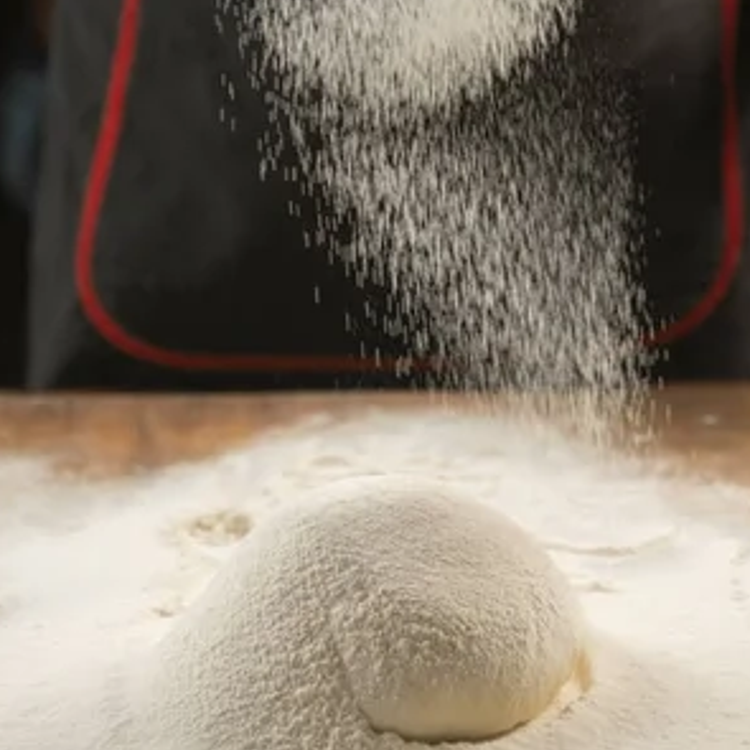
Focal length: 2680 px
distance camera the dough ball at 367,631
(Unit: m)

It's 0.91 metres away.

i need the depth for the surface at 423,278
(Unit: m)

The surface at 423,278 sits about 1.25 metres away.

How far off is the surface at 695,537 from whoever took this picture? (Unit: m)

1.04 metres from the camera.

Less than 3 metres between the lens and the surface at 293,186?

yes

